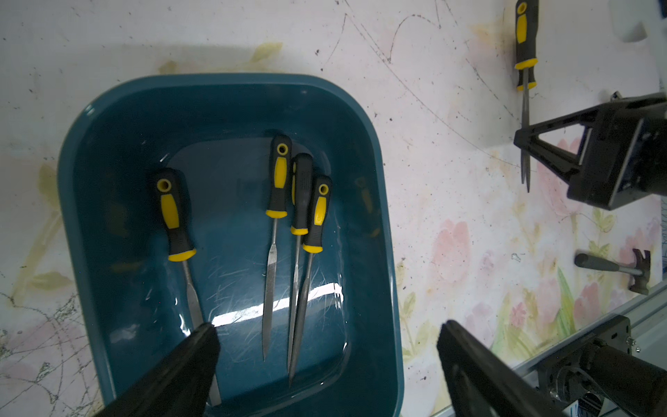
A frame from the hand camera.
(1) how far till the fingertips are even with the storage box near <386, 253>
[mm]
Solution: 64
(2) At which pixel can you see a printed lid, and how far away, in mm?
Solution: Not in the image
